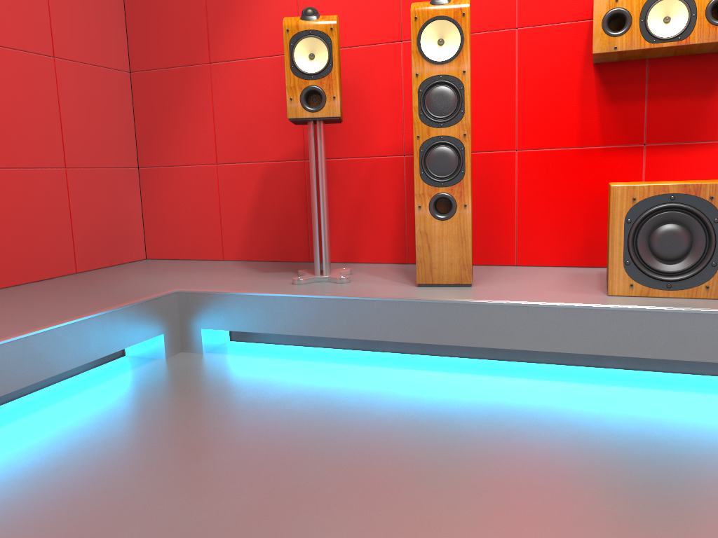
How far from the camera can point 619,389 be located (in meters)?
1.88

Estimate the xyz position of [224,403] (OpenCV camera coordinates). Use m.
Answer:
(-0.41, 0.41, 1.88)

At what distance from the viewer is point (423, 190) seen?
225 cm

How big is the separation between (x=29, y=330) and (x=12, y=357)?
0.34ft

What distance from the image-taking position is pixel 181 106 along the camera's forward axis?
3213 mm

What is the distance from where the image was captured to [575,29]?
8.22 ft

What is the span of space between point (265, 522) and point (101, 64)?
2.66 metres

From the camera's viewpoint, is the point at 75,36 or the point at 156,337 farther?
the point at 75,36

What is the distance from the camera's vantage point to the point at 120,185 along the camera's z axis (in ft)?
10.6

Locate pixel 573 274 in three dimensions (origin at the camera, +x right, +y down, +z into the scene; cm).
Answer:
(85, 2, 246)

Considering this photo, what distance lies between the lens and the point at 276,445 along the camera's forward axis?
5.16 ft

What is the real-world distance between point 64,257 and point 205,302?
965mm

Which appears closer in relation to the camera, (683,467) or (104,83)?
(683,467)

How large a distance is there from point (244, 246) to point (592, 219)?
169 cm

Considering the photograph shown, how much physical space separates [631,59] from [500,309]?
4.02 ft

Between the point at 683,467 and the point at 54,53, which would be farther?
the point at 54,53

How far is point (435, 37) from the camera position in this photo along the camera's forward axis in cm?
219

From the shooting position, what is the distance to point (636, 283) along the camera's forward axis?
200 centimetres

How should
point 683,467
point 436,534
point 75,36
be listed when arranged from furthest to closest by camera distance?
point 75,36, point 683,467, point 436,534

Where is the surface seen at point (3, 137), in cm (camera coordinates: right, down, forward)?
(-149, -55, 260)

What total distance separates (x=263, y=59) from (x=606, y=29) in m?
1.56

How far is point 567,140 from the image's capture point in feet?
8.46

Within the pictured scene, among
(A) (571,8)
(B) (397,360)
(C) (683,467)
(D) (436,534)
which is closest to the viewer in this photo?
(D) (436,534)
